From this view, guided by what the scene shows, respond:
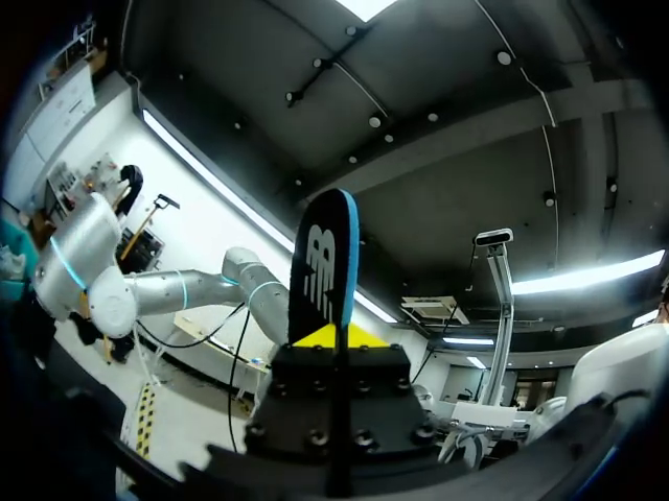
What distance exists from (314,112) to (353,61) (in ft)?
2.623

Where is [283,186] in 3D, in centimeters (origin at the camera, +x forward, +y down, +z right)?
(319.2, -90.7, -83.9)

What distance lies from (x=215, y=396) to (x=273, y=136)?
3.659m

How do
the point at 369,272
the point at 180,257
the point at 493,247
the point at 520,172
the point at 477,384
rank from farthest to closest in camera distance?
the point at 477,384, the point at 369,272, the point at 180,257, the point at 520,172, the point at 493,247

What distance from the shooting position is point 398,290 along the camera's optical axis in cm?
435.1

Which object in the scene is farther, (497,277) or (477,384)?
(477,384)

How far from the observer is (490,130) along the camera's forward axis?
3.466 ft

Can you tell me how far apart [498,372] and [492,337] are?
16.156 ft

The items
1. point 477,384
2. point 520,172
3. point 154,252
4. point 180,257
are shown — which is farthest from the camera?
point 477,384

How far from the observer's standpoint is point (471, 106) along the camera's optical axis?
1.114m

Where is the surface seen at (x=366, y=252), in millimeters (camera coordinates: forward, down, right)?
(3907, 109, 487)

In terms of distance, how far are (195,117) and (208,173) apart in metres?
1.020

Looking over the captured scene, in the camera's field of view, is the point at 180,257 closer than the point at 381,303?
Yes

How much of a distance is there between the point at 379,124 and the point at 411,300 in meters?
2.927

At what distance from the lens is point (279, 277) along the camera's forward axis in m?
3.346

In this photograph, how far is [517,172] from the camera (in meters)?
1.506

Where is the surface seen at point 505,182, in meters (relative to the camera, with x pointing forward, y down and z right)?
(1.678, -0.642, 1.670)

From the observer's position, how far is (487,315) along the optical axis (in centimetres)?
367.0

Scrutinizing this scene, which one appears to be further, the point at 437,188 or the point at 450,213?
the point at 450,213

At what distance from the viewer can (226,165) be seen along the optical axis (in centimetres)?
269.2

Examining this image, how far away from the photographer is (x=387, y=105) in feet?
5.694

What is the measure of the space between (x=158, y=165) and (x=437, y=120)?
359.1cm

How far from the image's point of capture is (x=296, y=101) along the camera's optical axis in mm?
2043
